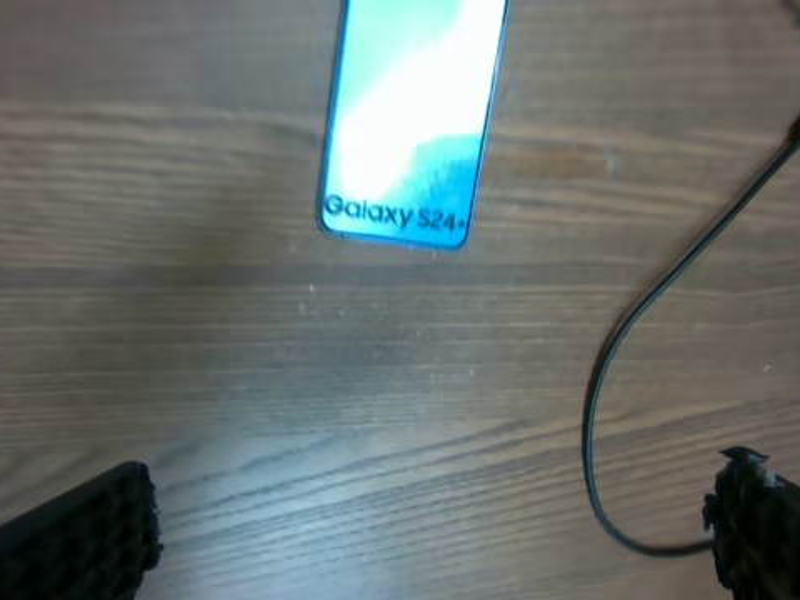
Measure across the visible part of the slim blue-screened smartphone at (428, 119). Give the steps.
Physical size ≈ 7.4 cm
Edges: (331, 106), (487, 127)
Size in the image = sqrt((487 - 331)^2 + (127 - 106)^2) = 157 px
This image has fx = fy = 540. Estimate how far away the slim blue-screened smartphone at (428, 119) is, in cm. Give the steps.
Depth = focal length * physical size / size in the image = 540 * 7.4 / 157 = 25.5 cm
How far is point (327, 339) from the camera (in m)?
0.279
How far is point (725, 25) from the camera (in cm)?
28.4
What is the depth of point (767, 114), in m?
0.301
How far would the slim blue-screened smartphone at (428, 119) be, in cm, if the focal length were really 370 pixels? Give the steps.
Depth = focal length * physical size / size in the image = 370 * 7.4 / 157 = 17.4 cm
